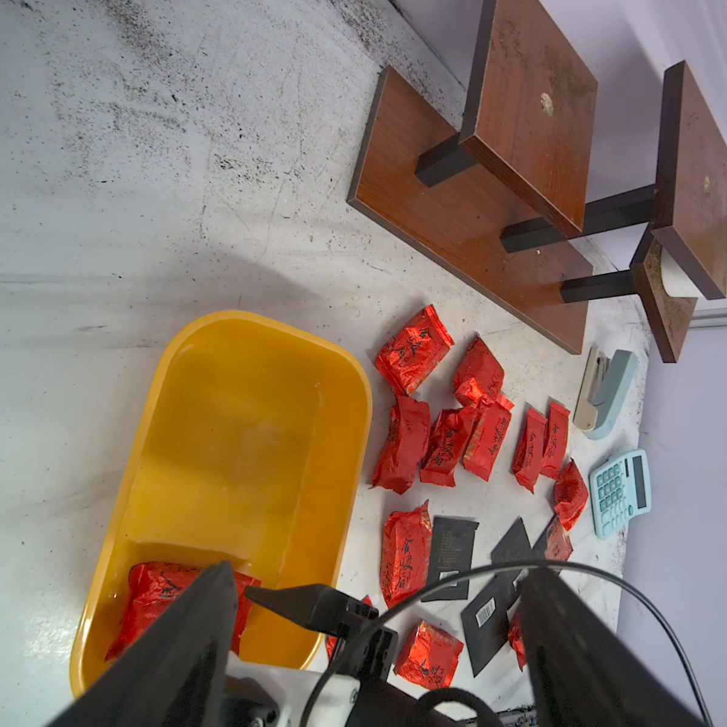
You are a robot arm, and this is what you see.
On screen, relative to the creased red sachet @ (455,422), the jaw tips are lower.
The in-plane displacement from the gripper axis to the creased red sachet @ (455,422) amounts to 8.3cm right and 18.4cm down.
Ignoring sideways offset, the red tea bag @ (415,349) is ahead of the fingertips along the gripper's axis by 33.1cm.
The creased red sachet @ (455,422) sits 38.1cm from the gripper's fingertips.
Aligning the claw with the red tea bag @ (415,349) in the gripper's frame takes 3.5cm right and 10.1cm down.
